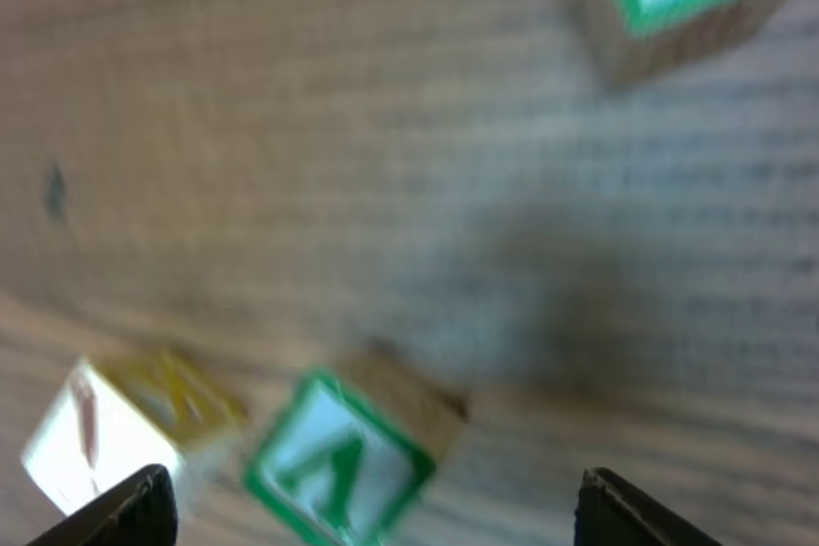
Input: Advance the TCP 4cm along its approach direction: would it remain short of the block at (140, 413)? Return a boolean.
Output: false
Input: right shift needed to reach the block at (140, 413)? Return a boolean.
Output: false
